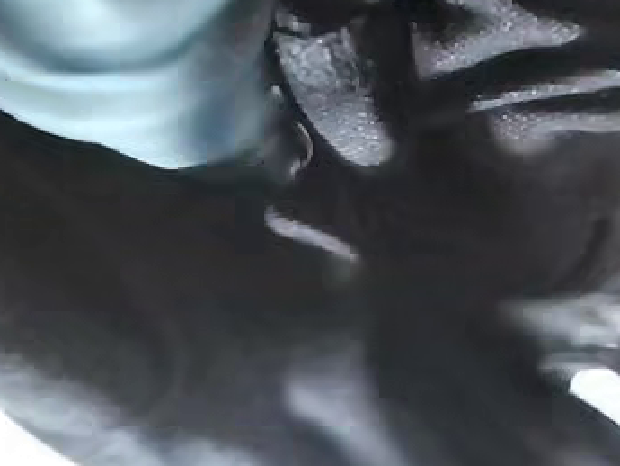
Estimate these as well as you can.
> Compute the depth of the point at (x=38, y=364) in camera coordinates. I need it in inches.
3.2 inches
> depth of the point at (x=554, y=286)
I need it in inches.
4.5 inches
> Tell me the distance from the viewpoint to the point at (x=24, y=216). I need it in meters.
0.079 meters
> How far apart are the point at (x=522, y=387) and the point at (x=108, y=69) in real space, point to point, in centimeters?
13.6 centimeters
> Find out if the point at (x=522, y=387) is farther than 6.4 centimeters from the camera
yes
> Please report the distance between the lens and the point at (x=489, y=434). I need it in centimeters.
11.5 centimeters
